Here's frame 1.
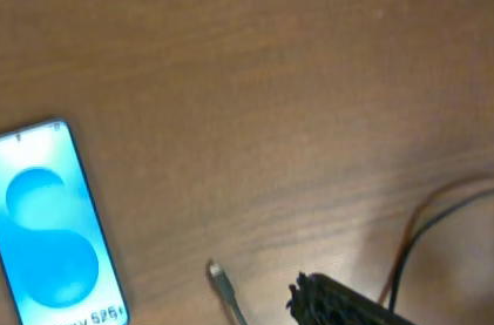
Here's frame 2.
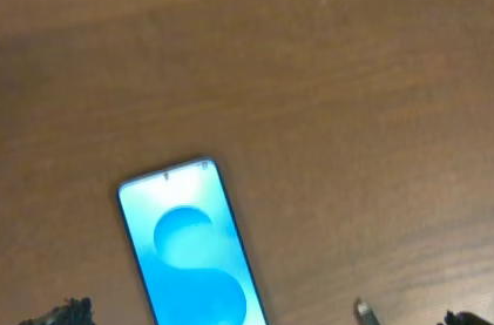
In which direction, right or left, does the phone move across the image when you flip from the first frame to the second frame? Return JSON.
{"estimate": "right"}
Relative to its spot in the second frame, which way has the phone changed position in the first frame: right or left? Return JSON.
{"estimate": "left"}
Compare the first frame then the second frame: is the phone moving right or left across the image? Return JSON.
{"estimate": "right"}
